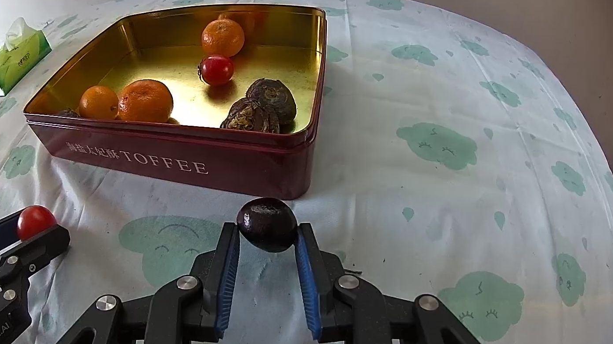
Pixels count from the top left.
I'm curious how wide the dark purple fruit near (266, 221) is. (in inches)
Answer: 1.1 in or so.
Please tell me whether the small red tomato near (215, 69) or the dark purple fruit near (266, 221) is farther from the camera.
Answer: The small red tomato, it's more distant.
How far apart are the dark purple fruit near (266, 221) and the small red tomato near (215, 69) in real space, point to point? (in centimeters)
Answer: Around 14.8 cm, point to point.
